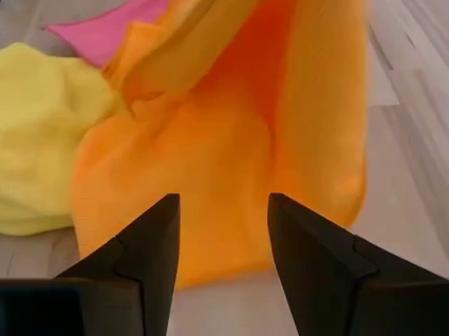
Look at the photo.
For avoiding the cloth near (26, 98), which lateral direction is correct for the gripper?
right

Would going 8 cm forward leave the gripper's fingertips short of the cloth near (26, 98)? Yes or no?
yes

